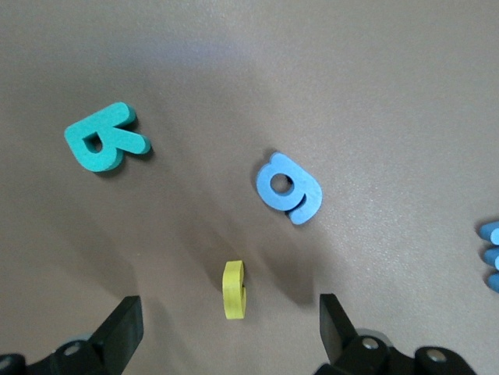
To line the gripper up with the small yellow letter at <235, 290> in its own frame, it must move 1.8 cm up.
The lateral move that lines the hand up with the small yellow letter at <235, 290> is 0.3 cm right.
